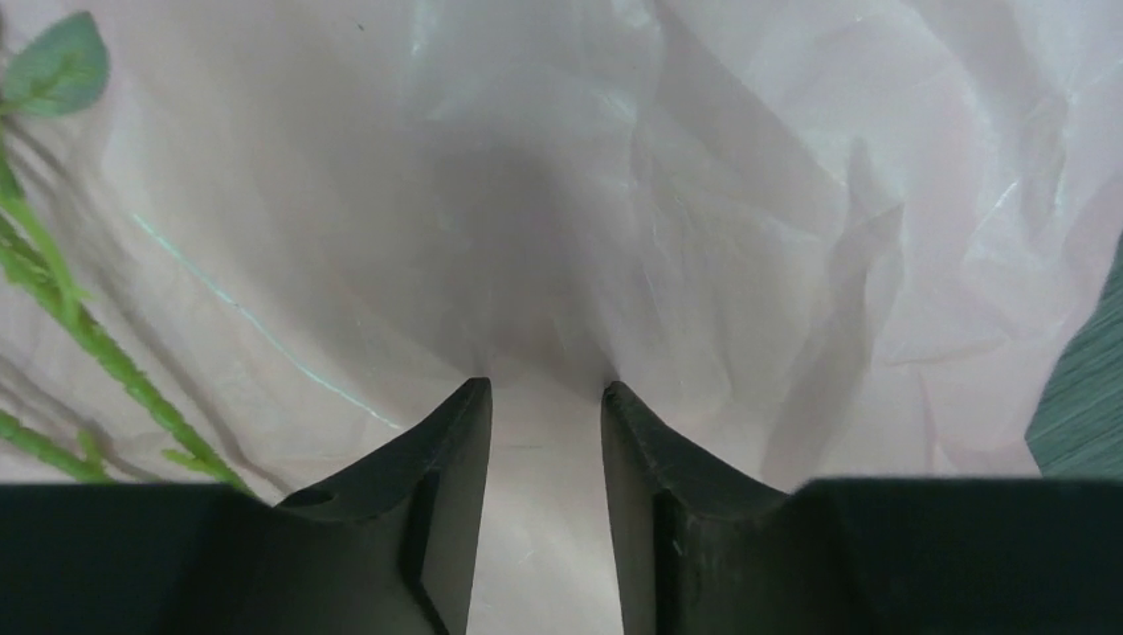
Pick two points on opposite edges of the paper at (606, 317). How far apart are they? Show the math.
Physical span ≈ 27.0 cm
Edge pixels: (102, 317), (1086, 317)
Apparent span = 1086 − 102 = 984 px
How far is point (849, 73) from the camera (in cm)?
13.0
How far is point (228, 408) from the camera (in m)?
0.175
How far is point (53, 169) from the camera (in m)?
0.151
